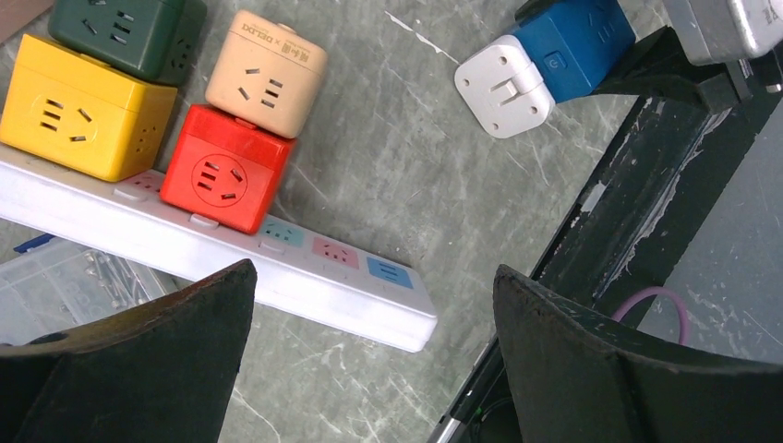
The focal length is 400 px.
Horizontal direction the white power strip located at (327, 281) must be moved in the image to align with the gripper: right.
to get centred horizontally in the frame, the plug located at (268, 76) needs to go right.
